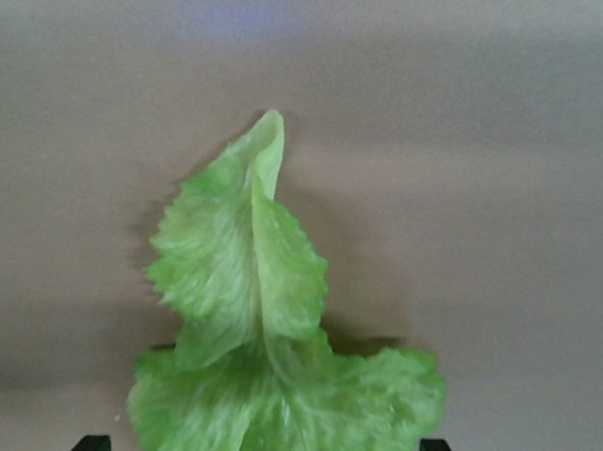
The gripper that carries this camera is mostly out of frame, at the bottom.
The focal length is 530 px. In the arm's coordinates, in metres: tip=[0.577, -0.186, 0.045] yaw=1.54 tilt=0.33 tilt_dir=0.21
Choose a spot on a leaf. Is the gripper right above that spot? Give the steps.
Leaf: at (254, 340)
Where the gripper would land: (266, 377)
Error right in the image ≈ -0.005 m
Error up in the image ≈ 0.017 m
Image right, in the arm's axes = (cos(yaw), sin(yaw)) = (cos(1.54), sin(1.54)) = (0.031, 1.000)
Image up, in the arm's axes = (-sin(yaw), cos(yaw)) = (-1.000, 0.031)
Move = error right · image right + error up · image up = -0.005 · (0.031, 1.000) + 0.017 · (-1.000, 0.031) = (-0.017, -0.004) m
Target = tip + move = (0.577, -0.186) + (-0.017, -0.004) = (0.560, -0.190) m
Length of the move = √((-0.017)² + (-0.004)²) = 0.017 m
Lined up (within 0.02 m)? 0.017 < 0.02, so yes
